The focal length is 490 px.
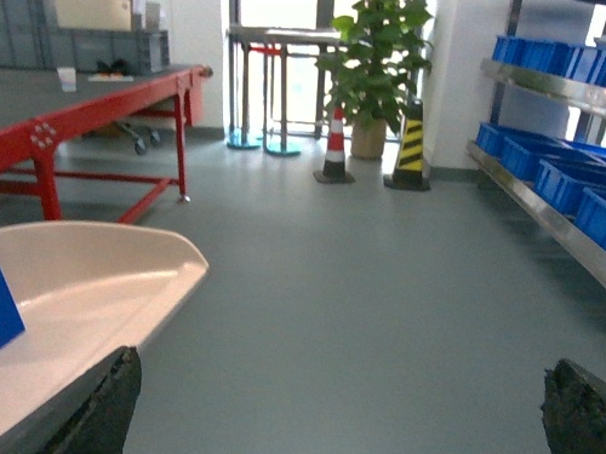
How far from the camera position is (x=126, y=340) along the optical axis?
0.475 meters

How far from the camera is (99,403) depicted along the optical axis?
8.0 centimetres

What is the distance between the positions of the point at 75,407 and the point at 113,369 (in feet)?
0.037

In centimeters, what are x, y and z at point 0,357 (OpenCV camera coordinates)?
(-19.0, 8.2, 29.8)

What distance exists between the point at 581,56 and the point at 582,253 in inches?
35.36

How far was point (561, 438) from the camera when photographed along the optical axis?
0.093 m

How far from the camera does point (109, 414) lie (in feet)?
0.274

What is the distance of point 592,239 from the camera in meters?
1.932

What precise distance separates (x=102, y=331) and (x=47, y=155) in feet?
4.752

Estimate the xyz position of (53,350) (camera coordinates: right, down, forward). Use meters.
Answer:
(-0.159, 0.079, 0.304)

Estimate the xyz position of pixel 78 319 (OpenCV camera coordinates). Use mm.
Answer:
(-157, 65, 334)

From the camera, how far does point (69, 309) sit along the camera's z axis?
0.347 metres

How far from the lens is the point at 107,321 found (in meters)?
0.330

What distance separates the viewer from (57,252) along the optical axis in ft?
1.204

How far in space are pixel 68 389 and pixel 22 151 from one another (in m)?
1.588

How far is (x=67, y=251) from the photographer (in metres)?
0.370
